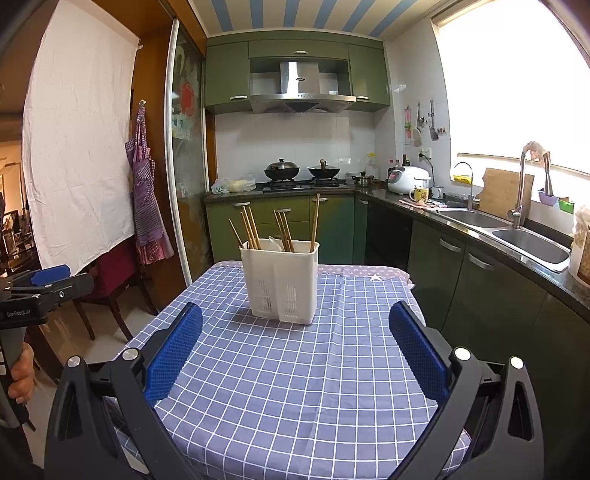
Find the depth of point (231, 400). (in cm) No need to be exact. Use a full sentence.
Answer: Along the camera's viewing axis, point (231, 400) is 27 cm out.
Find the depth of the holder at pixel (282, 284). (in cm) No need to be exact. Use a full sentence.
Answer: Along the camera's viewing axis, the holder at pixel (282, 284) is 42 cm out.
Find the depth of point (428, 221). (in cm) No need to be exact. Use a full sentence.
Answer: Along the camera's viewing axis, point (428, 221) is 93 cm out.
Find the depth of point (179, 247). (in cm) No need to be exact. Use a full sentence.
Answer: Along the camera's viewing axis, point (179, 247) is 132 cm out.
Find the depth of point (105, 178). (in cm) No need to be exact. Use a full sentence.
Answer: Along the camera's viewing axis, point (105, 178) is 89 cm out.
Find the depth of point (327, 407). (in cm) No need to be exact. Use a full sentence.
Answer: Along the camera's viewing axis, point (327, 407) is 26 cm out.
